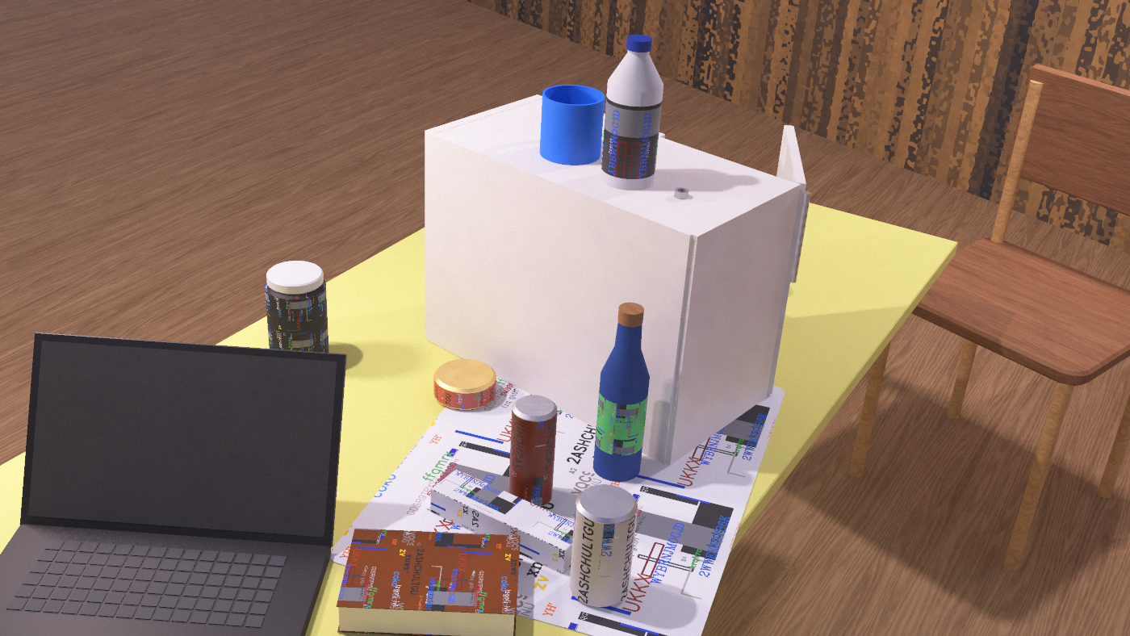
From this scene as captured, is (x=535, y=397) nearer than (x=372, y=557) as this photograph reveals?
No

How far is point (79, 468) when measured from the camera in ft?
4.511

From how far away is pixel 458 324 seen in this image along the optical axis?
1.742 metres

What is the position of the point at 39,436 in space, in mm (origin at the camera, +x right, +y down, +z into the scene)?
(-592, 133, 1376)

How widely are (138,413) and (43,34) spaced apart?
4261mm

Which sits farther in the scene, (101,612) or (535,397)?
(535,397)

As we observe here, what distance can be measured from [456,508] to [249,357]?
0.294 metres

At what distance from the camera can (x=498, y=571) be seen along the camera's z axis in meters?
1.314

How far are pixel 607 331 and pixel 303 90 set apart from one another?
3.380 m

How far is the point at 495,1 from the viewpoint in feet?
18.812

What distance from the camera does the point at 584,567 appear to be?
4.272 feet

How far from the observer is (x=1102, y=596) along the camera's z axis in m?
2.357

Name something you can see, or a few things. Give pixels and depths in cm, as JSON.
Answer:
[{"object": "laptop", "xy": [173, 489], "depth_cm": 137.3}, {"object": "bottle", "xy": [622, 401], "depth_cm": 146.8}]

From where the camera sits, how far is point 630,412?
4.845ft

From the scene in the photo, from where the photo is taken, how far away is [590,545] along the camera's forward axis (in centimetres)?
128.4

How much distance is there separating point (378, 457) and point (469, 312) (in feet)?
0.891

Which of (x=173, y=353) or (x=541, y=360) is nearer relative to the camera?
(x=173, y=353)

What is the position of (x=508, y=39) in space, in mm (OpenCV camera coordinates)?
(-251, -1229, 5382)
